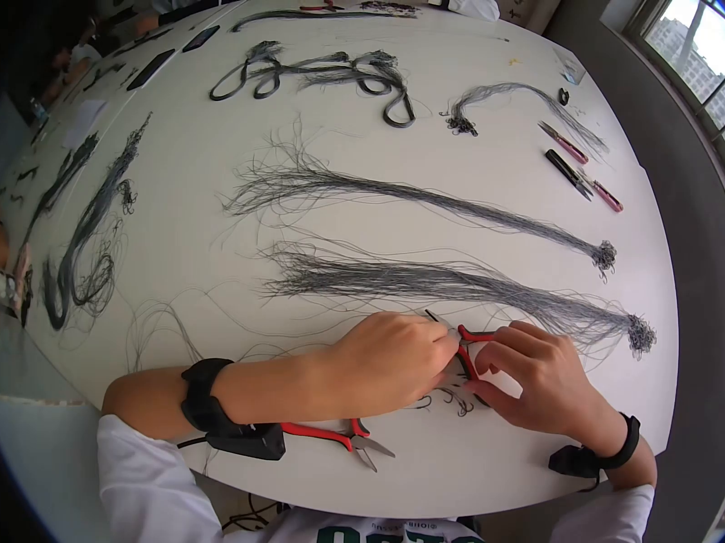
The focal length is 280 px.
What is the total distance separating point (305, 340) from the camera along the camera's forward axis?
0.246m

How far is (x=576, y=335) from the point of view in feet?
0.809

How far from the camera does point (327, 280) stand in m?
0.260

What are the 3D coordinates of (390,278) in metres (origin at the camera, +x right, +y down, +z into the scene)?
(0.026, 0.006, 0.262)

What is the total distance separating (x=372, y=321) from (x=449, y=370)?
103 mm

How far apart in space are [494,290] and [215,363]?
262 mm

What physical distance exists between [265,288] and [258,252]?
3.8cm

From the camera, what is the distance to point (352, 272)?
0.263 metres

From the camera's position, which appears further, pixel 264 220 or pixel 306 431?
pixel 264 220

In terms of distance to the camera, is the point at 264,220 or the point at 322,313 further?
the point at 264,220

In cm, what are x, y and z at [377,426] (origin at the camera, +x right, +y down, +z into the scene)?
(1.1, 14.0, 22.3)

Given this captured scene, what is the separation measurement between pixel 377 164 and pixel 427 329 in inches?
7.90

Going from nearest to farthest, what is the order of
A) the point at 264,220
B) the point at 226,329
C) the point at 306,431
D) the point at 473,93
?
the point at 306,431, the point at 226,329, the point at 264,220, the point at 473,93

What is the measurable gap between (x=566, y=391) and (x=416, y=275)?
0.561 feet

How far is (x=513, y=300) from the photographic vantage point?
0.844ft

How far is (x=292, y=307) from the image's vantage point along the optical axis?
0.833 feet

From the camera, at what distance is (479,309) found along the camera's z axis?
25.4 centimetres

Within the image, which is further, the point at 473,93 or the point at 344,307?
the point at 473,93

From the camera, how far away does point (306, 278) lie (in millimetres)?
260

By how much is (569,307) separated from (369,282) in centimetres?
23.3

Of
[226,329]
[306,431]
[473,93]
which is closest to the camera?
[306,431]

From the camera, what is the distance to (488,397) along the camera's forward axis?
194mm

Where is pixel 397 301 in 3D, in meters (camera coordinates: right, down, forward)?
(0.032, 0.028, 0.257)
